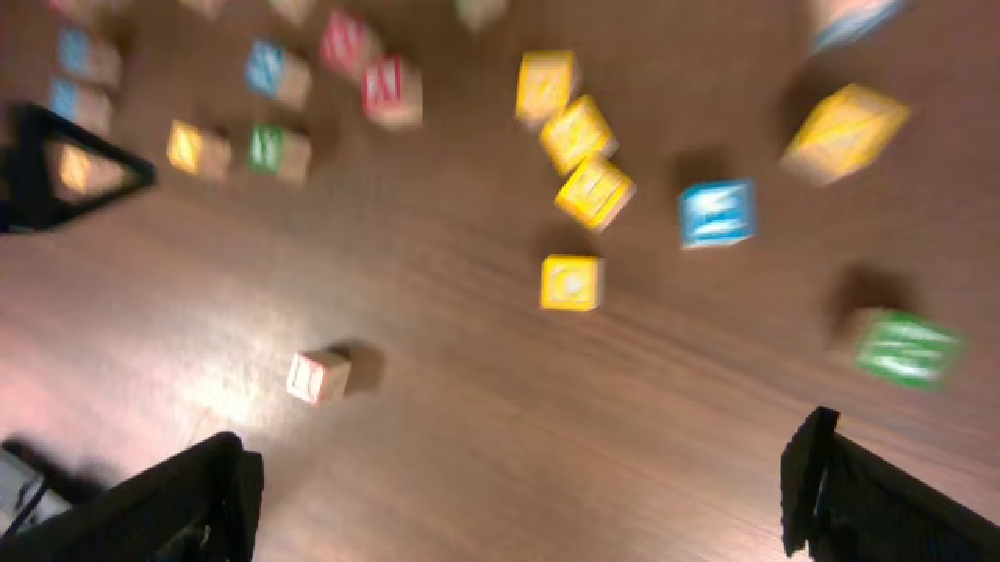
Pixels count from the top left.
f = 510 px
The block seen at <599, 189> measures 3.4 centimeters across.
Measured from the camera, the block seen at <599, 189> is 29.6 centimeters away.
